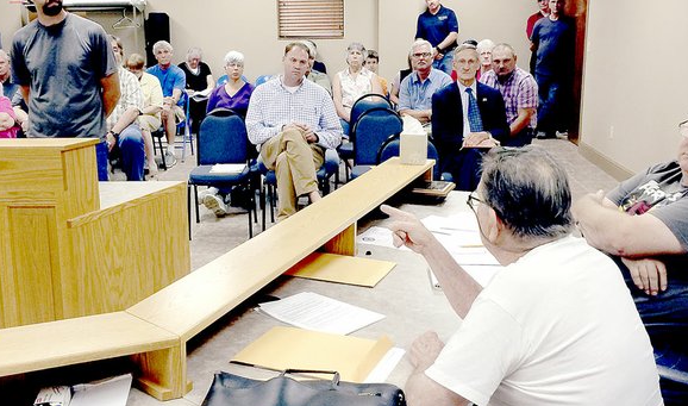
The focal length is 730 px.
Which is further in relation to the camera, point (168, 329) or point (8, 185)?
point (8, 185)

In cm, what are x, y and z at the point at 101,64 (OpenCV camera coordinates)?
(-122, -69, 365)

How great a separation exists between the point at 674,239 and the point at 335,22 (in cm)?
916

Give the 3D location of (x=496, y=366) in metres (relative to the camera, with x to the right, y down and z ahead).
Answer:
(0.27, 0.29, 1.32)

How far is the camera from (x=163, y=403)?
1.53m

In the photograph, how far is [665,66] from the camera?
19.3 feet

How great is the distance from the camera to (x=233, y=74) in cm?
731

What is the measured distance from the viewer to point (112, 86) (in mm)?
3729

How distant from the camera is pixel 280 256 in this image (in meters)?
2.21

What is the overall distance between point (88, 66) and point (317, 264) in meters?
1.83

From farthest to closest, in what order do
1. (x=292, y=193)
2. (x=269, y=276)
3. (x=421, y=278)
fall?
(x=292, y=193), (x=421, y=278), (x=269, y=276)

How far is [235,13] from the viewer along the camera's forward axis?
431 inches

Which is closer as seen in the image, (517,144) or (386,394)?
(386,394)

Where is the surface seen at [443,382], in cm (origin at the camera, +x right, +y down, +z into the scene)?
(18, 32, 133)

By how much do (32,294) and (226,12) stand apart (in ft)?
28.8

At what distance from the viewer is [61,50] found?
3.56m

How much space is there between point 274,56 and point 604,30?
16.2ft

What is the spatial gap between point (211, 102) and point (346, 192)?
4389 mm

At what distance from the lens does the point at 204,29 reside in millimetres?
11013

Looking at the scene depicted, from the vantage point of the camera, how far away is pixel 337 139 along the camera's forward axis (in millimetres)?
5412

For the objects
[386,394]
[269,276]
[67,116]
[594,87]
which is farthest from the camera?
[594,87]

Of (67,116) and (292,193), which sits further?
(292,193)

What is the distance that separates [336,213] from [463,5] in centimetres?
847
